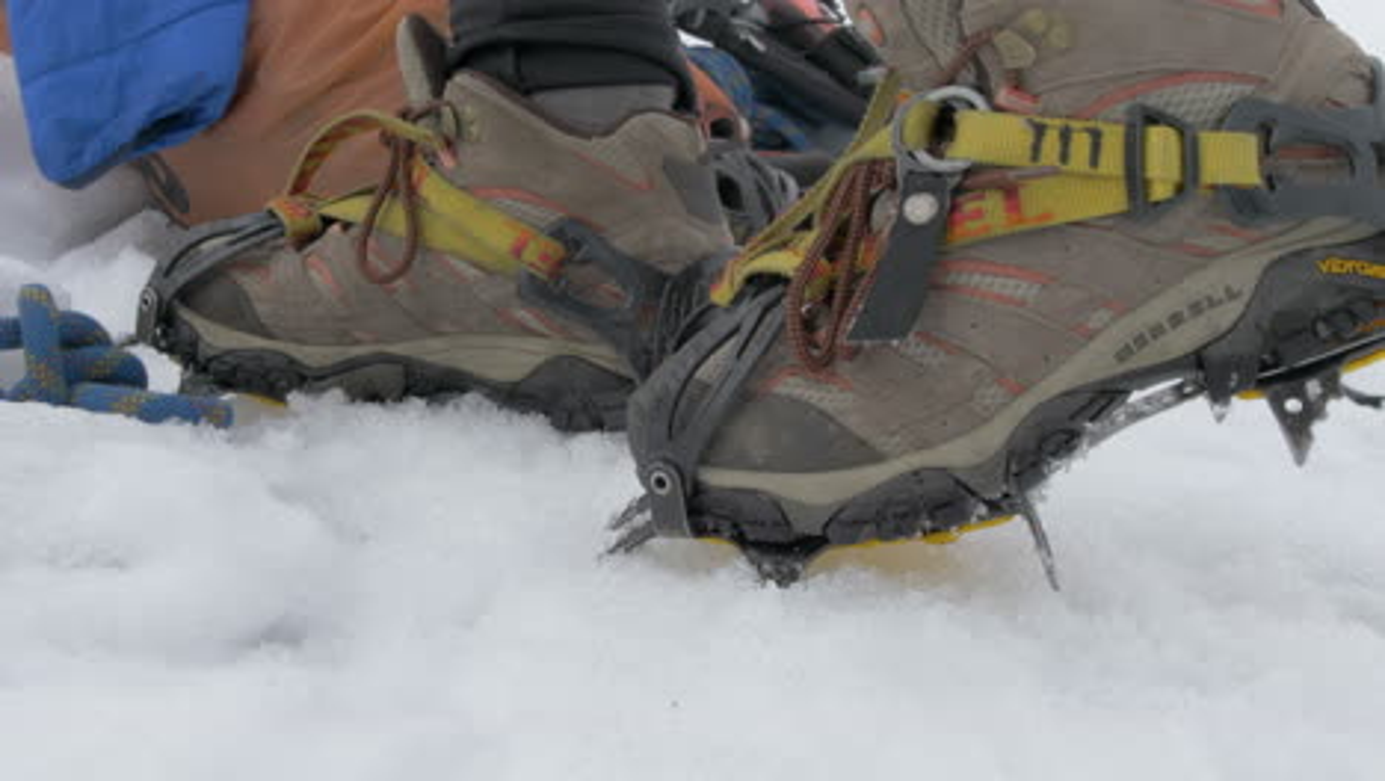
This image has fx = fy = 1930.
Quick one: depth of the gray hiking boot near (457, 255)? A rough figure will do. approximately 0.87 meters
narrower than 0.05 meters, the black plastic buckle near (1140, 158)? yes
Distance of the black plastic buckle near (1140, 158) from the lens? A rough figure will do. approximately 0.64 meters
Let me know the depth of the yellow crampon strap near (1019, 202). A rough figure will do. approximately 0.66 meters
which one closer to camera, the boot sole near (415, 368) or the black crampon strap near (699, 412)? the black crampon strap
